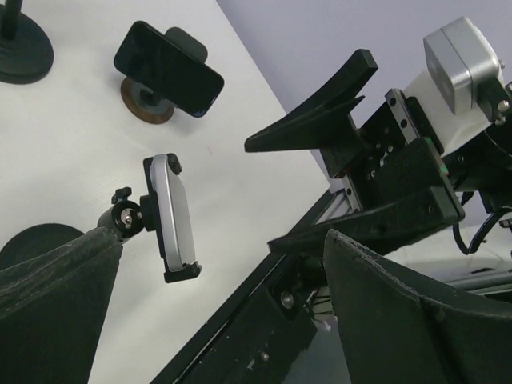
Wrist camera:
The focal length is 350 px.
> how wide would u say the dark phone at x=151, y=60 is
Give it in centimetres. Round it.
7 centimetres
> the depth at the black base plate at x=14, y=62? Give it in centimetres. Round it.
43 centimetres
> What's the span of the dark phone at x=151, y=60 along its longest direction? Give it in centimetres. Round it.
15 centimetres
